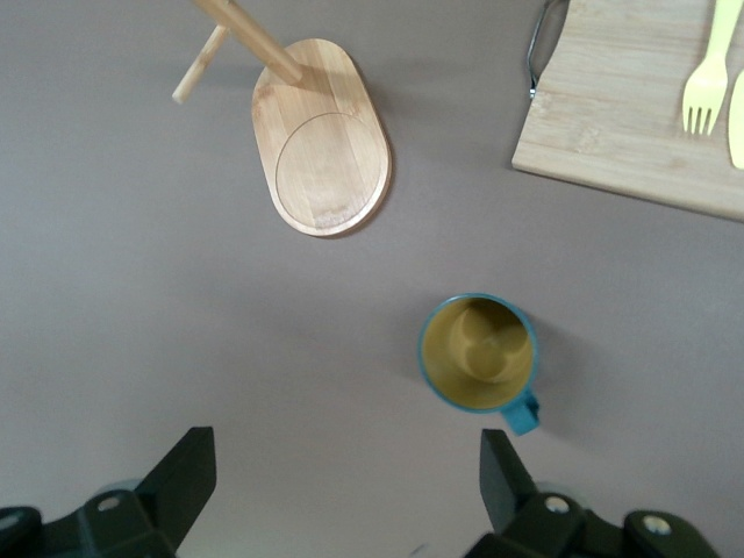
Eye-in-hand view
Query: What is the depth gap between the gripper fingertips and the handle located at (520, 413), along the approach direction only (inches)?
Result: 5.7 in.
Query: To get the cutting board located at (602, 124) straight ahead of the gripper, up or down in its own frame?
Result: Up.
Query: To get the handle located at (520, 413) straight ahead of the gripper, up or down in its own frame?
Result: Down.
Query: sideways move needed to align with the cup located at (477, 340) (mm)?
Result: Right 101 mm.
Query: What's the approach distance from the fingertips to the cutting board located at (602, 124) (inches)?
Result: 8.5 in.
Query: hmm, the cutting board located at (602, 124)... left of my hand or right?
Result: Right.
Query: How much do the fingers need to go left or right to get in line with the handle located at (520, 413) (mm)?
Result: Right 110 mm.
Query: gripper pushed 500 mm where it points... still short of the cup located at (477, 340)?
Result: No.
